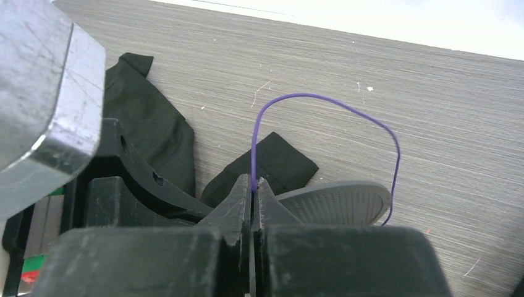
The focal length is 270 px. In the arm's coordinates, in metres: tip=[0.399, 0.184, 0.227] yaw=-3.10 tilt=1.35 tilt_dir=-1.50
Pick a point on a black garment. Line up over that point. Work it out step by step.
Black garment: at (157, 129)
Where the gripper would land: (276, 242)
Offset right in the picture ≈ -0.176 m
Offset up in the picture ≈ 0.166 m
Picture right, in the arm's axes = (cos(yaw), sin(yaw)) = (cos(-3.10), sin(-3.10)) = (-0.999, -0.042)
Picture up, in the arm's axes = (-sin(yaw), cos(yaw)) = (0.042, -0.999)
Move = offset right · picture right + offset up · picture up = -0.176 · (-0.999, -0.042) + 0.166 · (0.042, -0.999) = (0.183, -0.158) m
Goal = tip + move = (0.399, 0.184) + (0.183, -0.158) = (0.582, 0.026) m
Distance to move = √(0.183² + (-0.158)²) = 0.242 m
Lined up before moving (within 0.02 m)? 0.242 ≥ 0.02, so no
